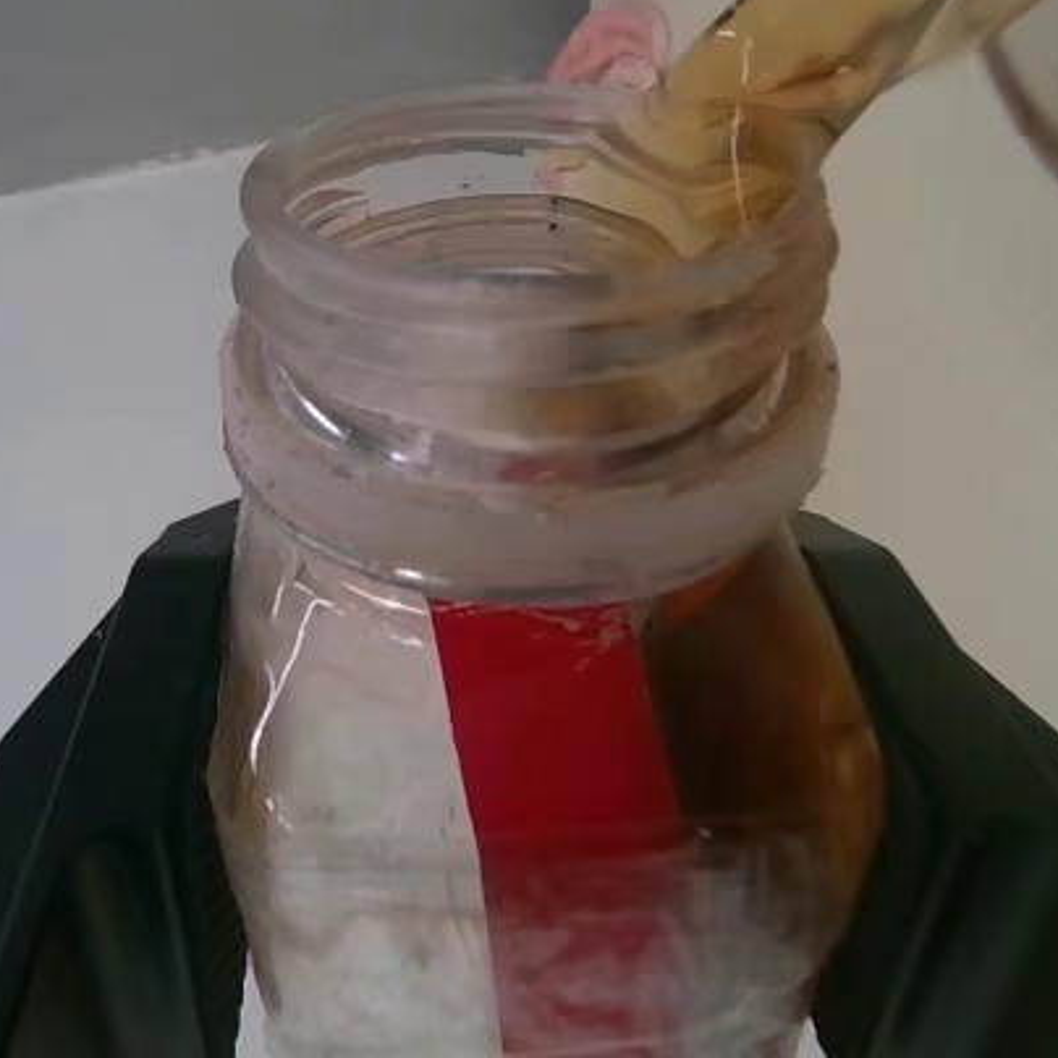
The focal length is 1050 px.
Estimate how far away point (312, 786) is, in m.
0.064
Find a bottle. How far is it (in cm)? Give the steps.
Position in the image: (501, 601)
Edges: (234, 572), (805, 572)
Size in the image = 805 − 234 = 571 px
Real size ≈ 3.8 cm
Depth = focal length × real size ÷ size in the image = 1050 × 3.8 ÷ 571 = 7.0 cm
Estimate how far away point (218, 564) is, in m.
0.077
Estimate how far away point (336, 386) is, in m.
0.064
